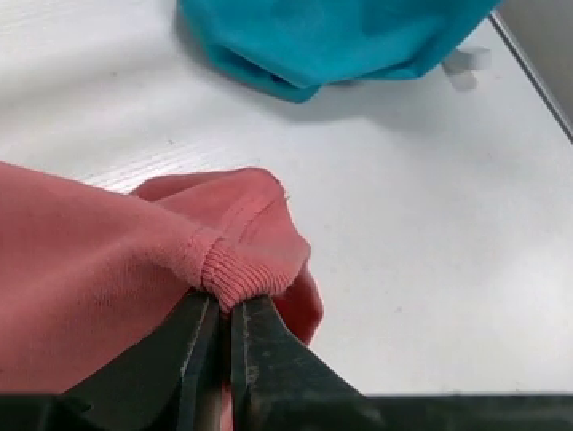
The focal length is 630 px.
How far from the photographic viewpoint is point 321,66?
44.0cm

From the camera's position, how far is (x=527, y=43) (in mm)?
651

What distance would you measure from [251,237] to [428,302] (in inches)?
12.62

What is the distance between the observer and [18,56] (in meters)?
0.381

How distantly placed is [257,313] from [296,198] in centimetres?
32.1

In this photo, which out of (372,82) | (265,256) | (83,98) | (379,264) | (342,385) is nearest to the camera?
(342,385)

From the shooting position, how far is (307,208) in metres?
0.436

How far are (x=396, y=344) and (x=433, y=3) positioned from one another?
0.782ft

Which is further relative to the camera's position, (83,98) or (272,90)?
(272,90)

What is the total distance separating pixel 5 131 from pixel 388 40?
0.891 ft

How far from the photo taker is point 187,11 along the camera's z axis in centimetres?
42.9

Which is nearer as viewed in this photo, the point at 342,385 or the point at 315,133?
the point at 342,385

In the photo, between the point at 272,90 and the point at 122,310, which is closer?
the point at 122,310

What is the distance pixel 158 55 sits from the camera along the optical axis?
429mm

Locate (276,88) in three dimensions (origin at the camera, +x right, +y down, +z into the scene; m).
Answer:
(-0.007, -0.091, 0.451)

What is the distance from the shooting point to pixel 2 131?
1.178 ft

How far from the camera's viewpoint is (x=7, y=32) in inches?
15.13

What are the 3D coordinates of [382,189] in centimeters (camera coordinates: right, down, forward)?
(7.1, -2.0, 47.3)

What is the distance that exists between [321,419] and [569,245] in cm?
56.6

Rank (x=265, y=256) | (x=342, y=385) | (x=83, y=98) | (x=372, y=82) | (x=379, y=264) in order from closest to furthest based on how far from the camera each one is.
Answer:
(x=342, y=385), (x=265, y=256), (x=83, y=98), (x=379, y=264), (x=372, y=82)

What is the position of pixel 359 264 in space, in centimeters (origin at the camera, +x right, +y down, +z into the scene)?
(5.0, 3.4, 43.8)

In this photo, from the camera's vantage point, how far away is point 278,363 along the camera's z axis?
3.56 inches

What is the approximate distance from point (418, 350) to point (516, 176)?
20.2 centimetres
